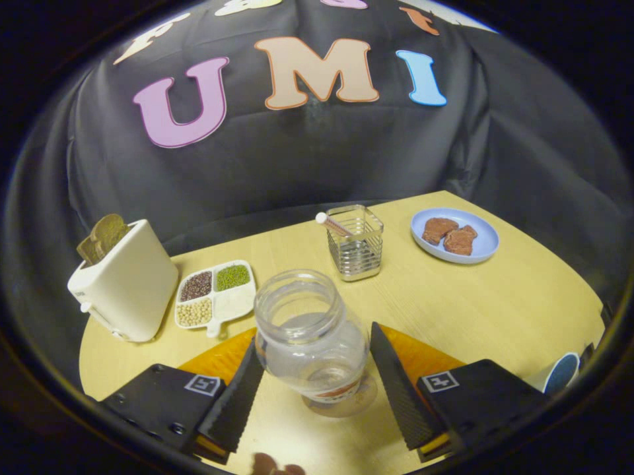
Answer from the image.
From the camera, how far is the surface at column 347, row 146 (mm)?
581 mm

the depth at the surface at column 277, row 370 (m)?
0.10 m

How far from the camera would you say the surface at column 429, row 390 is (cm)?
5 cm

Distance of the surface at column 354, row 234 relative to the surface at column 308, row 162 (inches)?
15 in

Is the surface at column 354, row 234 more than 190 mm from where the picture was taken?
Yes

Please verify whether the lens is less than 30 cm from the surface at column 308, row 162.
No

